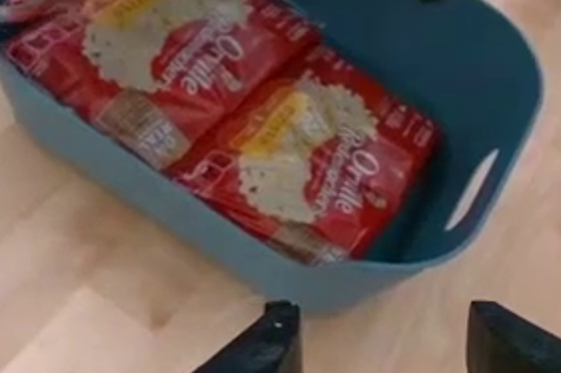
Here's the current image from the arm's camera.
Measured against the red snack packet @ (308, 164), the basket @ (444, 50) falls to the right in the image.
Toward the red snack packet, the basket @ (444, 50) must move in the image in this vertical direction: down.
